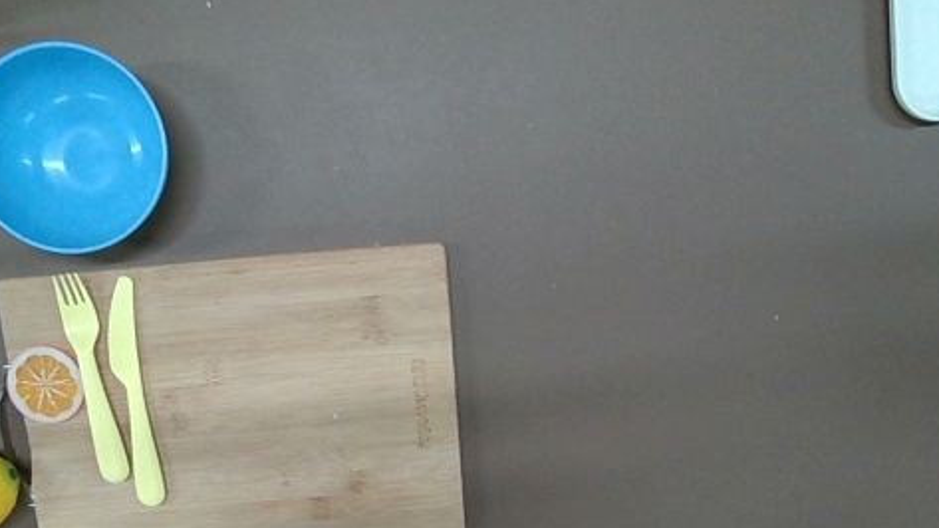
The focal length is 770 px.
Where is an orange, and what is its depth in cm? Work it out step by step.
Location: (46, 392)
Endpoints: (44, 346), (44, 421)
Apparent span = 421 - 346 = 75 px
Real span ≈ 5.6 cm
Distance = focal length · real span / apparent span = 770 · 5.6 / 75 = 57.5 cm
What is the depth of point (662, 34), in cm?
55.2
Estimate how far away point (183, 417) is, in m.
0.581
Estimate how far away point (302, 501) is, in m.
0.595
